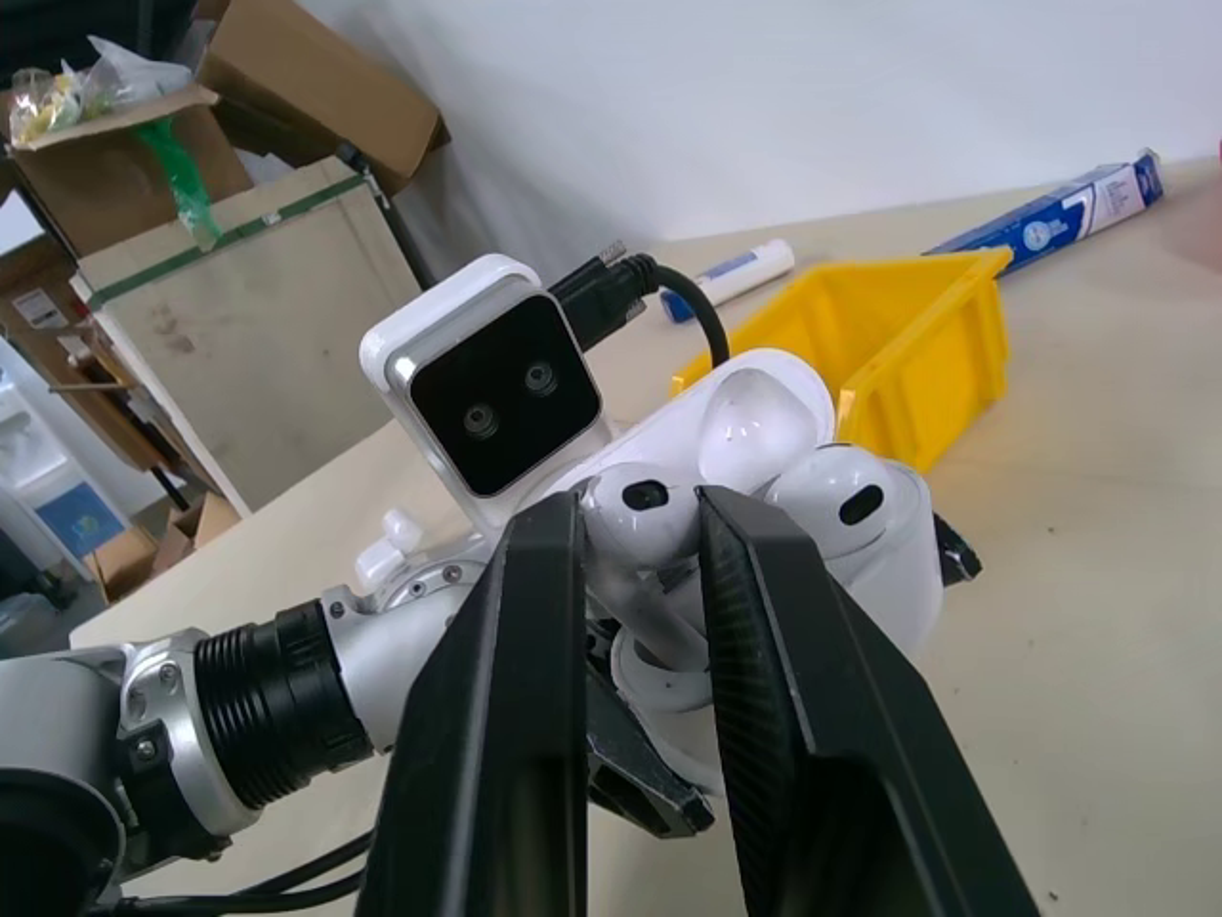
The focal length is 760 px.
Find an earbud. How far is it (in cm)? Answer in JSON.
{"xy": [837, 491], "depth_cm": 11.2}
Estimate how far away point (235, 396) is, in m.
1.058
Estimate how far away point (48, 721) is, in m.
0.210
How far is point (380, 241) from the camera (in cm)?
117.1
